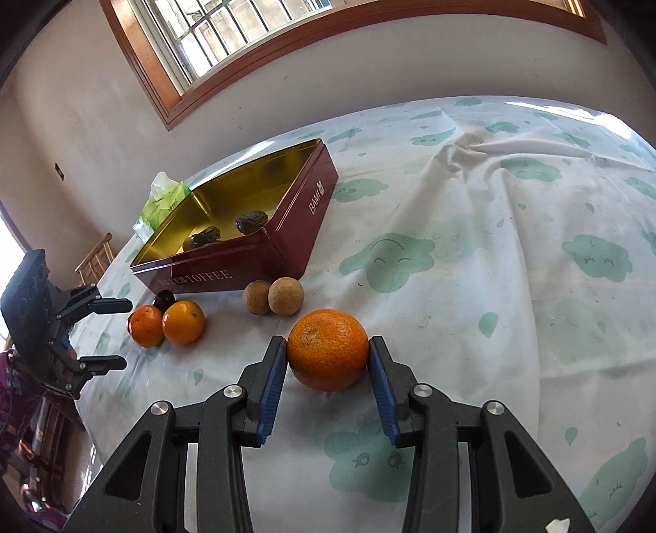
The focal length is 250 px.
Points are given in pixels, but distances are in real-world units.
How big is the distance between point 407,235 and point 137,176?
4.810 ft

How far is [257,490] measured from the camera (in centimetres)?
9.3

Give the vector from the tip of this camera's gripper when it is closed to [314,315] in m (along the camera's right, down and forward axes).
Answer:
(-0.007, -0.019, -0.010)

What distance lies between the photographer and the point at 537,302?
0.10 meters

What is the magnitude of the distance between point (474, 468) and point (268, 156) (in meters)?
0.34

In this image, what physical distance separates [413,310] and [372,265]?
0.141 ft

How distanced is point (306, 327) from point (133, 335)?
0.20m

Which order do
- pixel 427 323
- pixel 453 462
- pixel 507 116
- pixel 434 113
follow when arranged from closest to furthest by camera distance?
pixel 453 462 → pixel 427 323 → pixel 507 116 → pixel 434 113

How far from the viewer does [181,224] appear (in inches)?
13.03

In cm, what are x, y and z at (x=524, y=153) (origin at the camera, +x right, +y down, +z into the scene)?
(21.9, -14.0, 18.9)

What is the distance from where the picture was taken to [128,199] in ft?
3.88

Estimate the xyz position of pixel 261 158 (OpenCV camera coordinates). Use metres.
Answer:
(-0.085, -0.157, 0.294)

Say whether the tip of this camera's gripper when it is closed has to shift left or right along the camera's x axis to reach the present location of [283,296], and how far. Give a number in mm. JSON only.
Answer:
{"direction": "left", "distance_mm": 28}

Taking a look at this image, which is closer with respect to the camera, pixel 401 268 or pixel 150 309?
pixel 401 268

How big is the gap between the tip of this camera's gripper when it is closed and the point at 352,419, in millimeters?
39

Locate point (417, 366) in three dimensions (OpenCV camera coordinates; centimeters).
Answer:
(4.4, 4.3, 11.2)

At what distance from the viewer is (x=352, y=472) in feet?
0.29

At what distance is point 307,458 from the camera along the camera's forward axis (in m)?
0.10

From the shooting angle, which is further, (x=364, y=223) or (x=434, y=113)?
(x=434, y=113)

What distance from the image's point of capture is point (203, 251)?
0.18 meters

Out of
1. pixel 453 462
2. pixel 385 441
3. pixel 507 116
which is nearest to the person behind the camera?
pixel 453 462

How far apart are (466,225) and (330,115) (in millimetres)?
622

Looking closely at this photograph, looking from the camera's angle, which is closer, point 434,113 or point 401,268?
point 401,268

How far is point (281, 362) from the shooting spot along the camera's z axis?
105mm

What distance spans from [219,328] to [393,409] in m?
0.15

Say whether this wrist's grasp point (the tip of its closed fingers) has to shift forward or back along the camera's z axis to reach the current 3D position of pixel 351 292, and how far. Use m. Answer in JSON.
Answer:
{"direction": "forward", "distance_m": 0.028}

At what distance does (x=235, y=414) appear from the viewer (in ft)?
0.23
